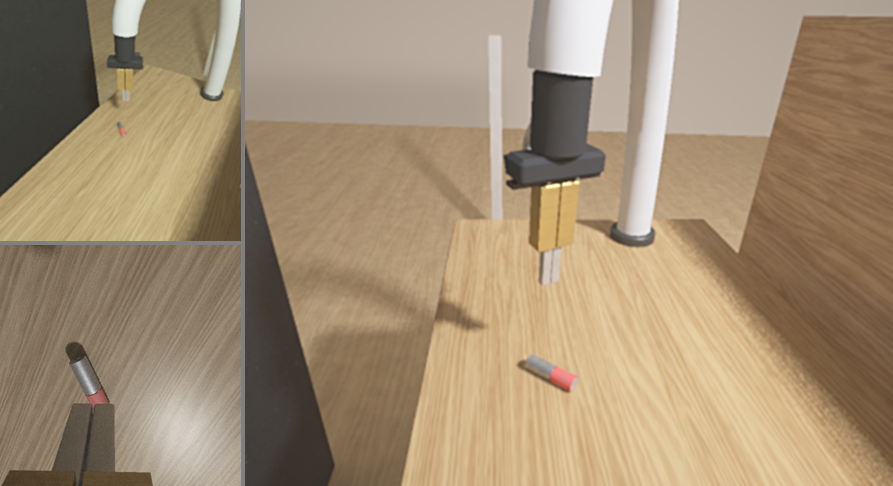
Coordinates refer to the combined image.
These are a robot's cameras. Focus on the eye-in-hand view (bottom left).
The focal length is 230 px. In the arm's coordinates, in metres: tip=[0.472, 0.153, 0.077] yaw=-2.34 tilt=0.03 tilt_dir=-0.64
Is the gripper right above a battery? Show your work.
Battery: at (88, 380)
Spot straight below the gripper: (103, 351)
Offset right in the picture ≈ -0.014 m
Offset up in the picture ≈ -0.025 m
Picture right, in the arm's axes = (cos(yaw), sin(yaw)) = (cos(-2.34), sin(-2.34)) = (-0.696, -0.718)
Picture up, in the arm's axes = (-sin(yaw), cos(yaw)) = (0.718, -0.696)
Move = offset right × picture right + offset up × picture up = -0.014 × (-0.696, -0.718) + (-0.025) × (0.718, -0.696) = (-0.008, 0.027) m
Goal = tip + move = (0.472, 0.153) + (-0.008, 0.027) = (0.464, 0.180) m
Length of the move = √((-0.008)² + 0.027²) = 0.028 m
Lined up (within 0.02 m)? 0.028 ≥ 0.02, so no
